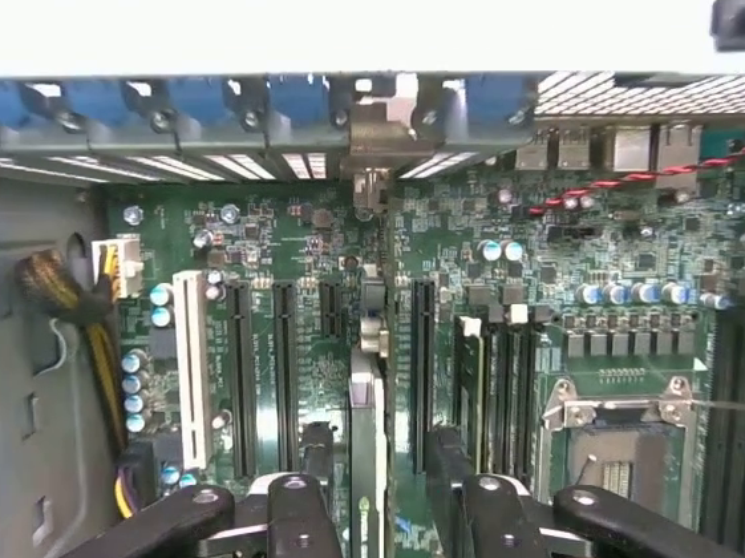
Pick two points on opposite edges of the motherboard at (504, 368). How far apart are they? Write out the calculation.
Actual size ≈ 27.3 cm
Opposite edges: (126, 392), (718, 355)
Size in pixels = √((718 − 126)² + (392 − 355)²) = 593 px
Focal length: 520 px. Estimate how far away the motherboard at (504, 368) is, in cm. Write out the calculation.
Distance = focal length × actual size ÷ size in pixels = 520 × 27.3 ÷ 593 = 23.9 cm
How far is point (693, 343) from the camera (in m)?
0.243
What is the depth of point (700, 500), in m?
0.253
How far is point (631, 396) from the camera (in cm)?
24.6
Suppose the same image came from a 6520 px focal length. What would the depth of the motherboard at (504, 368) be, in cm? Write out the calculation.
Distance = focal length × actual size ÷ size in pixels = 6520 × 27.3 ÷ 593 = 300.2 cm
